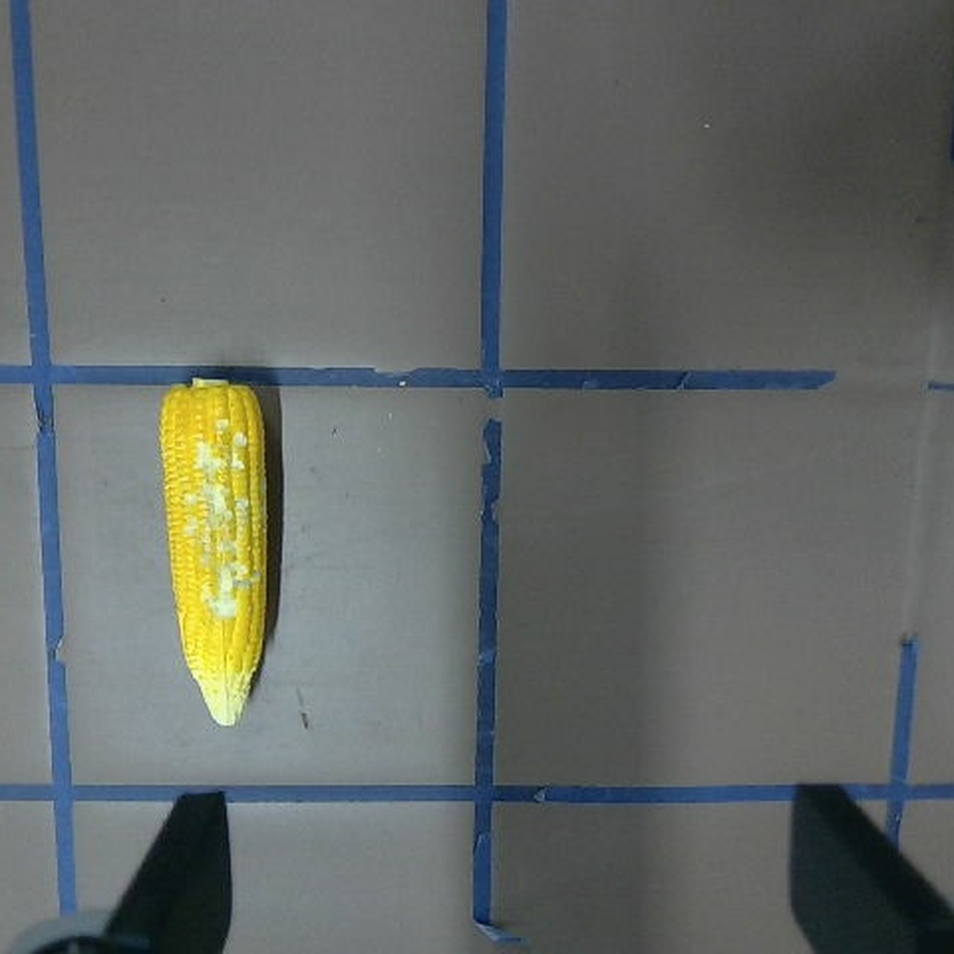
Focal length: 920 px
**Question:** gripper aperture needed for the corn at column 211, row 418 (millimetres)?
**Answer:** ~46 mm

